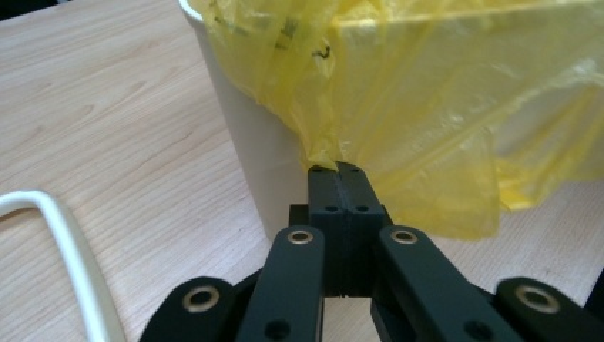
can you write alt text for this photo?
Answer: a black gripper holds the edge of a yellow plastic bag hanging over the side of a white bin.
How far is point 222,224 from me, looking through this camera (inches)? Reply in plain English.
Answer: Point 222,224 sits 8.0 inches from the camera.
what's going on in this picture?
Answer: a black robotic gripper is grabbing a thin yellow bag draped over a white container on a light wood-grain surface, with a curved white tube-like thing off to the left.
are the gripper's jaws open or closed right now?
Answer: they're closed, pinching a bit of the plastic.
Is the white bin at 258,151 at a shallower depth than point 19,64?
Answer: yes
